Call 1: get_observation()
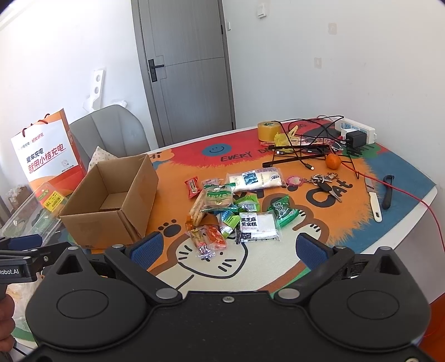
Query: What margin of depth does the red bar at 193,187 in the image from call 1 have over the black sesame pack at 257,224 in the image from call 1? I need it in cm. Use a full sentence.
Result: Behind the black sesame pack at 257,224 in the image from call 1, at a greater camera distance, sits the red bar at 193,187 in the image from call 1, by 12.4 cm.
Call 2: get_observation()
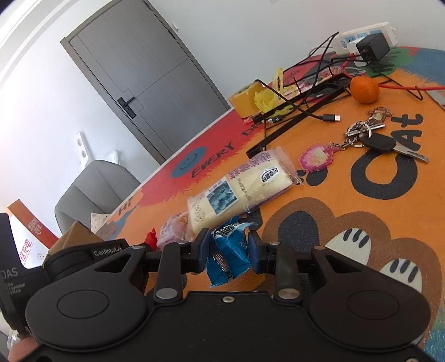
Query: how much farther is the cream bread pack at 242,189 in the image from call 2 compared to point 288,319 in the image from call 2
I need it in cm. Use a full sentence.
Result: Subtracting the depth of point 288,319 in the image from call 2 from that of the cream bread pack at 242,189 in the image from call 2 gives 15.7 cm.
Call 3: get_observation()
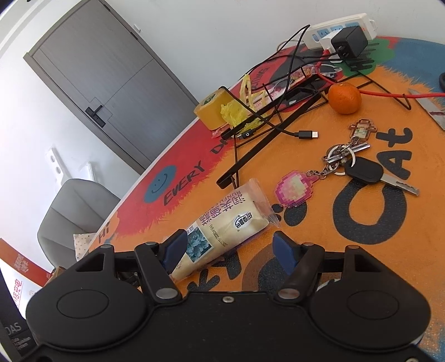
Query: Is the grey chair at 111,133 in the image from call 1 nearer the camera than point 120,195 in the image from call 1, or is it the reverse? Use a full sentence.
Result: Of the grey chair at 111,133 in the image from call 1 and point 120,195 in the image from call 1, the camera is closer to point 120,195 in the image from call 1.
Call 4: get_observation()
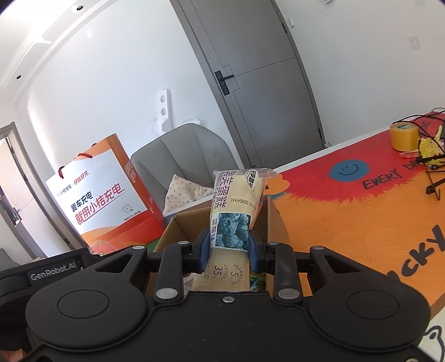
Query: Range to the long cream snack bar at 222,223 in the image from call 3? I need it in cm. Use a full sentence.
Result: The range from the camera to the long cream snack bar at 222,223 in the image from call 3 is 18.5 cm.
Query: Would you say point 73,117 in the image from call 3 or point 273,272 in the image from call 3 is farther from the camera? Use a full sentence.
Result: In terms of distance to the camera, between point 73,117 in the image from call 3 and point 273,272 in the image from call 3 the larger belongs to point 73,117 in the image from call 3.
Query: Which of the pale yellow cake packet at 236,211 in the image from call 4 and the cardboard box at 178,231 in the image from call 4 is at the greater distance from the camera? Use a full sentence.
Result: When the pale yellow cake packet at 236,211 in the image from call 4 and the cardboard box at 178,231 in the image from call 4 are compared by camera distance, the farther is the cardboard box.
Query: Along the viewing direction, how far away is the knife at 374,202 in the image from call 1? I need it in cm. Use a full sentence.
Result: The distance between the lens and the knife at 374,202 in the image from call 1 is 37.1 cm.
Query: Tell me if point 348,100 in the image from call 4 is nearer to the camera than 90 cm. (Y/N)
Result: N
